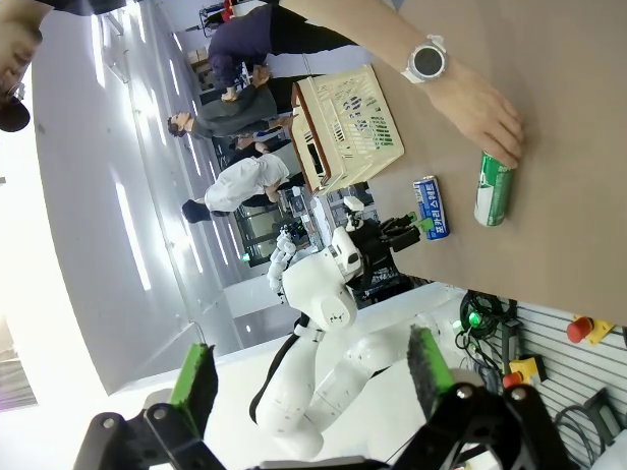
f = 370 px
Q1. Work out how far the surface at (248, 366) is from the camera's viewpoint. Measure in meters.
A1. 2.0 m

Q2. Work out how far the surface at (96, 58) is from the camera's viewpoint. Measure in meters.
A2. 3.0 m

Q3. Work out how far the surface at (95, 274) is from the camera's viewpoint. Measure in meters.
A3. 2.3 m

Q4. Work out how far the surface at (103, 243) is from the camera's viewpoint. Measure in meters.
A4. 2.5 m

Q5. Work out how far the surface at (244, 221) is from the camera's viewpoint. Measure in meters.
A5. 5.9 m

Q6. Work out how far the surface at (14, 226) is from the camera's viewpoint. Measure in meters.
A6. 1.8 m

